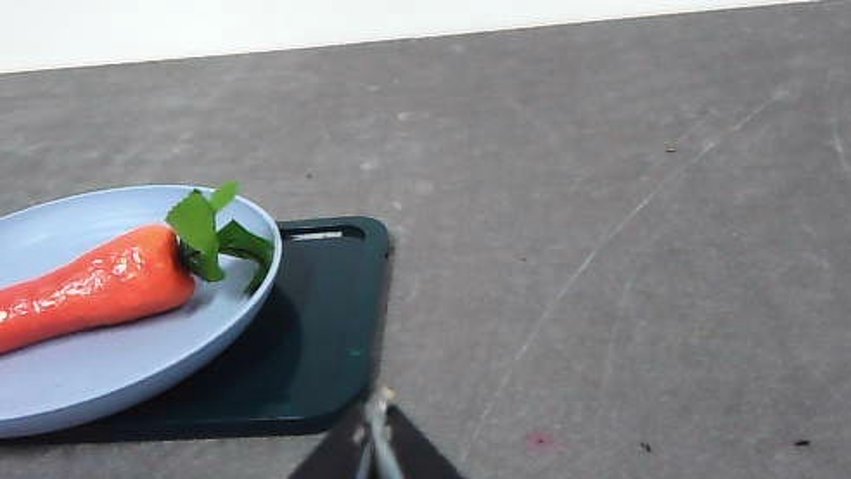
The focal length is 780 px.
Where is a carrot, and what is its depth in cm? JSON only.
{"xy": [139, 275], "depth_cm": 34.6}
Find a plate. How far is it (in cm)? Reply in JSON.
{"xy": [73, 379], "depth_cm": 33.6}
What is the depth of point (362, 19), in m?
0.71
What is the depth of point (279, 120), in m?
0.59
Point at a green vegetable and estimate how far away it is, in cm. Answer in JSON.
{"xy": [192, 217], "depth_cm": 33.6}
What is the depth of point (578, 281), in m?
0.36
